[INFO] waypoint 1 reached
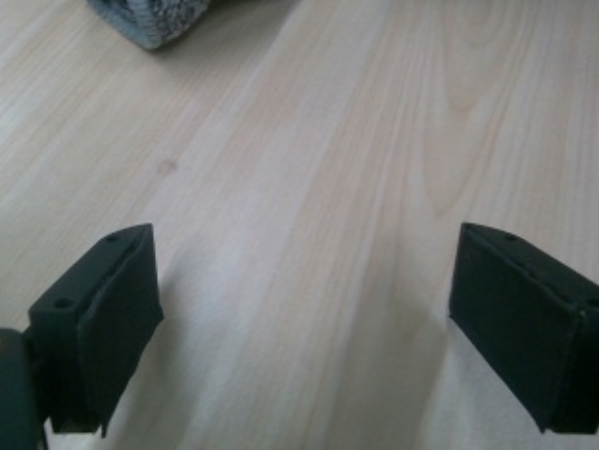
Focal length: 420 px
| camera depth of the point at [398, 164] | 14.0cm |
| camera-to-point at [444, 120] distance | 15.2cm |
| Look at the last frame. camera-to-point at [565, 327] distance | 6.4cm |
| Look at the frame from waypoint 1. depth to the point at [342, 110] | 14.8cm |
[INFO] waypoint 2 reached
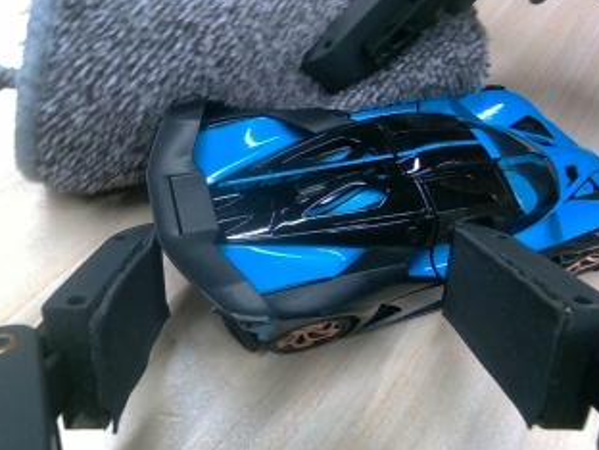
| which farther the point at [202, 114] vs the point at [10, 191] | the point at [10, 191] |
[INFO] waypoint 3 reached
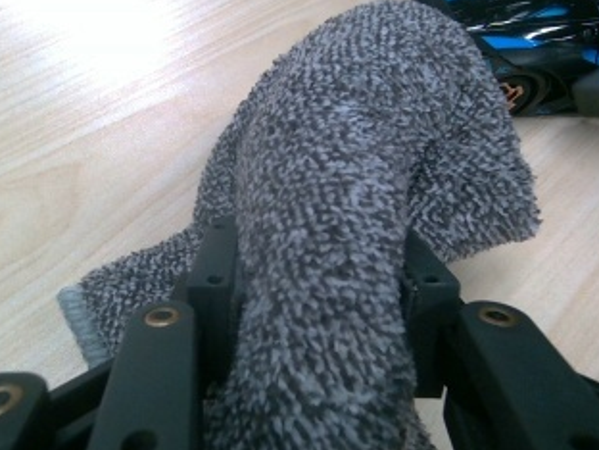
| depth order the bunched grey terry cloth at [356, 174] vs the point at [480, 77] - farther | the point at [480, 77] |
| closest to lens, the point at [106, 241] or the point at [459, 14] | the point at [106, 241] |
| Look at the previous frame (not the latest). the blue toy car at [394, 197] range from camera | 9.7cm |
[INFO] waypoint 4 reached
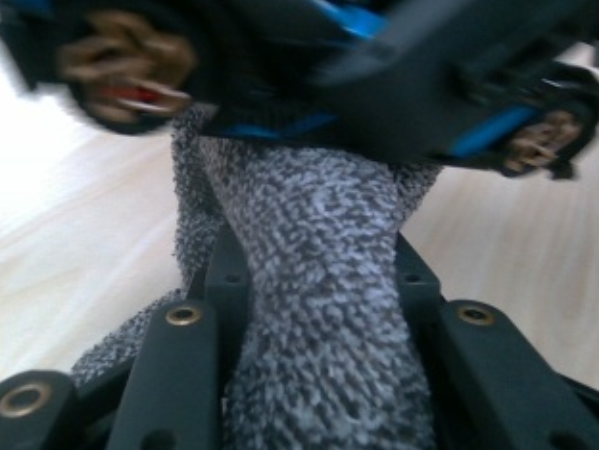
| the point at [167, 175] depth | 18.8cm |
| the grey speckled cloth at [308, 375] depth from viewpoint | 5.1cm |
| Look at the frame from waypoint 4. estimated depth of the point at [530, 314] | 18.3cm |
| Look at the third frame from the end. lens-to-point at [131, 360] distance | 7.4cm |
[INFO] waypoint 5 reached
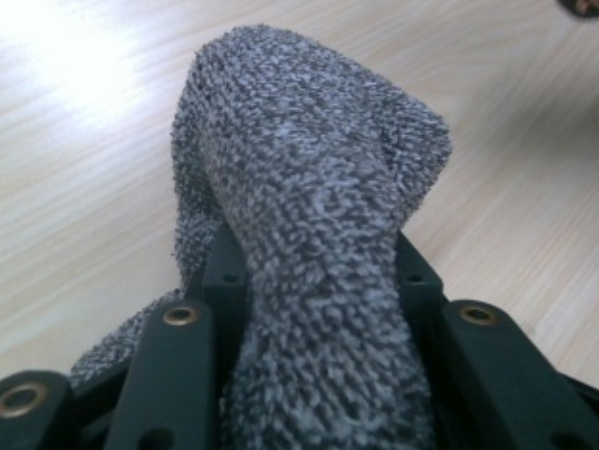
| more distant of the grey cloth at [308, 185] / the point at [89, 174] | the point at [89, 174] |
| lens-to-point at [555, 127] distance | 22.3cm |
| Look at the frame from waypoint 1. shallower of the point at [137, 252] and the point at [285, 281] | the point at [137, 252] |
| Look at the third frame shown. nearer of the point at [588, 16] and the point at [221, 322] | the point at [221, 322] |
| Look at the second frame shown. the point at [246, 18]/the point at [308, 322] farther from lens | the point at [246, 18] |
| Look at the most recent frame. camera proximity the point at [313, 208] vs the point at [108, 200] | the point at [313, 208] |
